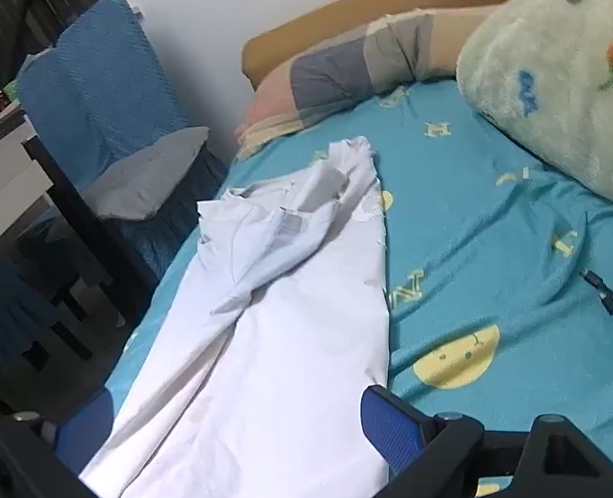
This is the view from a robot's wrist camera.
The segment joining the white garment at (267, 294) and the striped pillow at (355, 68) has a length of 56.3 cm.
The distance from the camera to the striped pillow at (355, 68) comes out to 86.9 cm.
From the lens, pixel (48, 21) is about 147.7 cm away.
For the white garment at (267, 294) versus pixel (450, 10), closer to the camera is the white garment at (267, 294).
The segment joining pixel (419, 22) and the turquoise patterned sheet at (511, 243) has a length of 59.1 cm.
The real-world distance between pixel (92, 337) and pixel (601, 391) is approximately 156.3 cm.
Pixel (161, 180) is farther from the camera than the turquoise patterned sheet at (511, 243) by 68.9 cm.
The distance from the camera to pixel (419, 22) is 82.3 cm.
